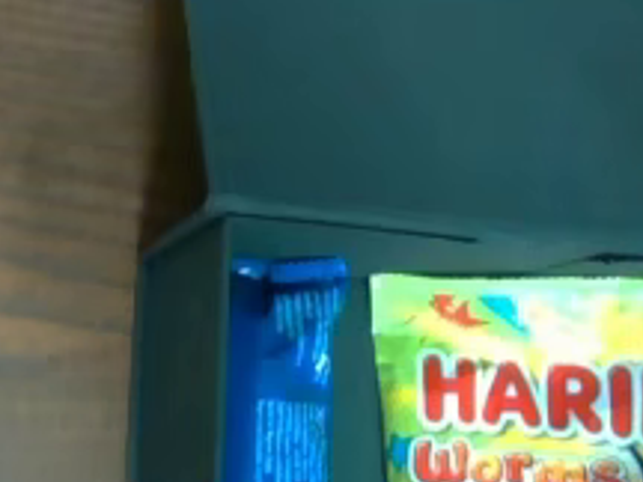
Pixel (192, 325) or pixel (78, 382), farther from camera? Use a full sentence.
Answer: Of the two, pixel (192, 325) and pixel (78, 382), the farther is pixel (78, 382).
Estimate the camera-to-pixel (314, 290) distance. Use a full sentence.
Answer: Pixel (314, 290) lies at roughly 30.2 cm from the camera.
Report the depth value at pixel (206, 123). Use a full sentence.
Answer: The camera is separated from pixel (206, 123) by 25.9 cm.
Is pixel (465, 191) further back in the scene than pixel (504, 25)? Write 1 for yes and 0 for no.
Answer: 0
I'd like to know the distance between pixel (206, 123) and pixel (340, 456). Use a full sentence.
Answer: The direct distance between pixel (206, 123) and pixel (340, 456) works out to 13.4 cm.
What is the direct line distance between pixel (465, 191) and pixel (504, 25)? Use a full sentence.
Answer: The real-world distance between pixel (465, 191) and pixel (504, 25) is approximately 8.4 cm.
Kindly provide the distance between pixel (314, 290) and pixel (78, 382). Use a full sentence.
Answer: Going straight from pixel (314, 290) to pixel (78, 382) covers 8.1 cm.
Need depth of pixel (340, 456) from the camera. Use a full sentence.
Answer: Pixel (340, 456) appears at a camera distance of 33.5 cm.
